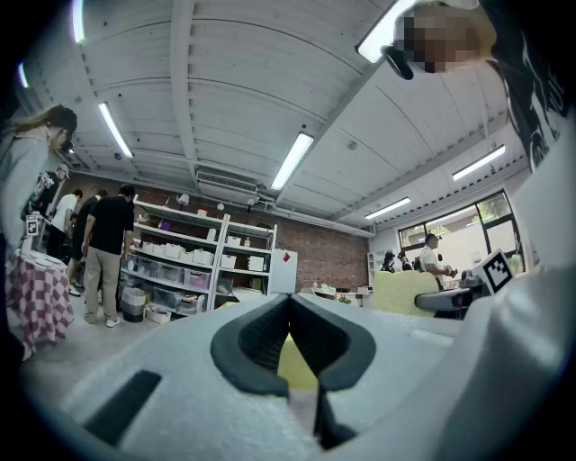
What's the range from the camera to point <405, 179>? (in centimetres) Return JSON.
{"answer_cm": 214.8}
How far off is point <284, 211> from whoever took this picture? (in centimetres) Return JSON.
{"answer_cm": 324.8}
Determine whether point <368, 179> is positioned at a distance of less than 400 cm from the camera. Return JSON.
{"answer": true}
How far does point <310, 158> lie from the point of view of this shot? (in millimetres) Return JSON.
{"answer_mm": 1947}
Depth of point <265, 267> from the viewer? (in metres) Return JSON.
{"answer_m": 2.600}
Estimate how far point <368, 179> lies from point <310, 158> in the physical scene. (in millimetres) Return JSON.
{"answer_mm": 1375}
